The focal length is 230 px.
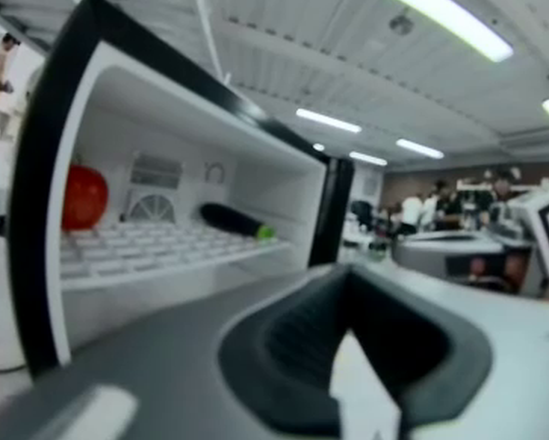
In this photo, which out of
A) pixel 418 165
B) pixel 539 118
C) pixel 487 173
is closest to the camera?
pixel 539 118

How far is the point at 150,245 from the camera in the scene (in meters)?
0.290

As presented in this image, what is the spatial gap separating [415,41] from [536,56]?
130.2cm

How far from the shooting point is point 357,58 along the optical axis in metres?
2.118

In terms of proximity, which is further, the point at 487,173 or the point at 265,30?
the point at 487,173

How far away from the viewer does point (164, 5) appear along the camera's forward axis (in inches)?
31.12

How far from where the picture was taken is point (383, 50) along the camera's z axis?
5.915 feet

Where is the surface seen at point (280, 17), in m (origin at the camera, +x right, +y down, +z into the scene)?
(-0.081, -2.076, 1.820)

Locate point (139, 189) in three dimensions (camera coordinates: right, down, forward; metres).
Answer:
(-0.213, -0.037, 0.358)

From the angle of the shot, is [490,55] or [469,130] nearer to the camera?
[490,55]

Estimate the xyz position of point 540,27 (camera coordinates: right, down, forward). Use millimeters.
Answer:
(1996, -1376, 527)

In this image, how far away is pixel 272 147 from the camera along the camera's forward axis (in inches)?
11.19

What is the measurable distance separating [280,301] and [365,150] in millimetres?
4703

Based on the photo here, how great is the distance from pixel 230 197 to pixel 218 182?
0.047 metres

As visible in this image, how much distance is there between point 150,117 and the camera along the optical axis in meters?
0.248

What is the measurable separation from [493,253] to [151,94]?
1.008 feet

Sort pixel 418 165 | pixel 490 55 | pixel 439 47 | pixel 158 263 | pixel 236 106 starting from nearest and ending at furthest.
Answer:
pixel 236 106 < pixel 158 263 < pixel 490 55 < pixel 439 47 < pixel 418 165

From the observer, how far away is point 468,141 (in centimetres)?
305.9

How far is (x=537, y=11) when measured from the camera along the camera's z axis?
44.6cm

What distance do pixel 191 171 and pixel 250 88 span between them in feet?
13.755

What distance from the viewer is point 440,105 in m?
2.435

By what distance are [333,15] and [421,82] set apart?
151.1cm
